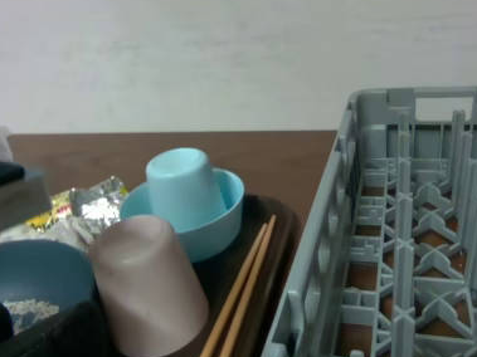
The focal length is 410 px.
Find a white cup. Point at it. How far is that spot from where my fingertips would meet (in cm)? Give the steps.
Where the fingertips would meet: pixel (296, 335), depth ≈ 9.5 cm
White cup: pixel (151, 289), depth ≈ 26.6 cm
Forward = object depth - fingertip depth = 26.6 - 9.5 = 17.1 cm
Right of the fingertips ≈ -9.5 cm
Down from the fingertips ≈ 3.3 cm
Total distance = sqrt(forward^2 + right^2 + down^2) = sqrt(17.1^2 + (-9.5)^2 + 3.3^2) = 19.8 cm
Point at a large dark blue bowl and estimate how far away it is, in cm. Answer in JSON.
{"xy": [25, 269], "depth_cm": 34.1}
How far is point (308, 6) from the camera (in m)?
0.541
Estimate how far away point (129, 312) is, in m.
0.269
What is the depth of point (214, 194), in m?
0.378
